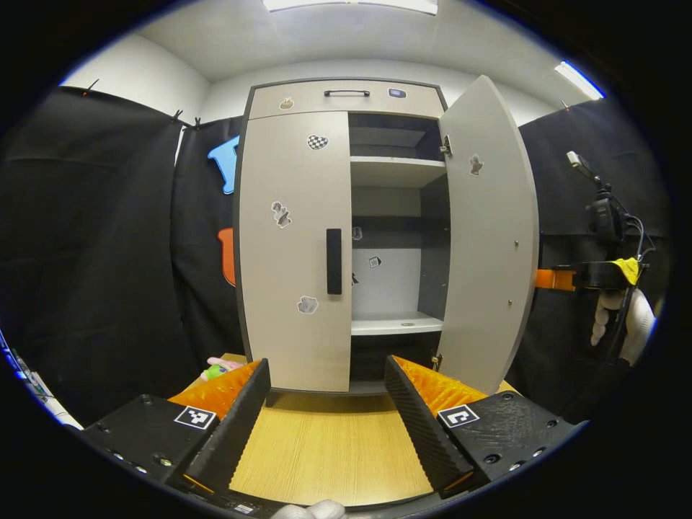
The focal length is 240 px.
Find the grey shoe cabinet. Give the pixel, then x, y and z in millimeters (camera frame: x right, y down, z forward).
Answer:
(342, 97), at (-2, -452, 435)

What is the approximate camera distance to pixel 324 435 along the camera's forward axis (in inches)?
17.74

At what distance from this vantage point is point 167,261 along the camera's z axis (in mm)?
791

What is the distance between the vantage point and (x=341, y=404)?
1.990ft

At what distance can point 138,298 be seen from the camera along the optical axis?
615 mm

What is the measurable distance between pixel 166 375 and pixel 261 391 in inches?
40.90

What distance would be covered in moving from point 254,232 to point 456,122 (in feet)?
1.675

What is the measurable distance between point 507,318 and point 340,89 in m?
0.658

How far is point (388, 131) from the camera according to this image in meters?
0.564

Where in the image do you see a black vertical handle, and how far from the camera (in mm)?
(334, 261), 439 mm

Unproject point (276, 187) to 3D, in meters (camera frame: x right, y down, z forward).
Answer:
(-0.146, -0.174, 0.454)

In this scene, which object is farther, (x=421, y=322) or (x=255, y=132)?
(x=421, y=322)

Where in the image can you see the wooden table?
(320, 447)

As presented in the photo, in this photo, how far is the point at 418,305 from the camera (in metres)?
0.769

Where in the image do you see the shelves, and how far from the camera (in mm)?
(395,162), 465 mm

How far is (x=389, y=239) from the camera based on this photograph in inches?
29.91

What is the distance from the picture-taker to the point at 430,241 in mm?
667

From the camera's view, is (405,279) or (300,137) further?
(405,279)

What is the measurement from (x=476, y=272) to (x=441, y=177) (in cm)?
31.2

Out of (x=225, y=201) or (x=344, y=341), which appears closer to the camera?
(x=344, y=341)

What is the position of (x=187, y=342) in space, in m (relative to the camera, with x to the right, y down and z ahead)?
(-0.756, 0.454, 0.845)
